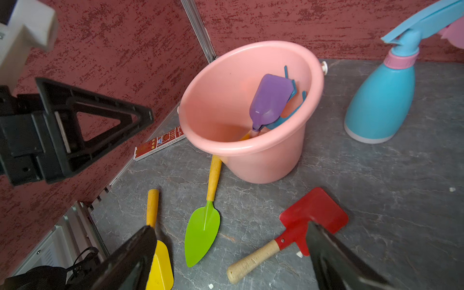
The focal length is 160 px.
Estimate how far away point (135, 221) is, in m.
0.403
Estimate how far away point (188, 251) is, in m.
0.310
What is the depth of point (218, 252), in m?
0.304
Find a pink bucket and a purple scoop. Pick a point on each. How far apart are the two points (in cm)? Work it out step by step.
Pink bucket: pixel (260, 159), depth ≈ 23.5 cm
Purple scoop: pixel (274, 92), depth ≈ 29.3 cm
Gap across the image ≈ 11.4 cm
Depth gap = 29.3 - 23.5 = 5.8 cm
Straight-line distance = √(gap across the image² + depth gap²) = √(11.4² + 5.8²) = 12.8 cm
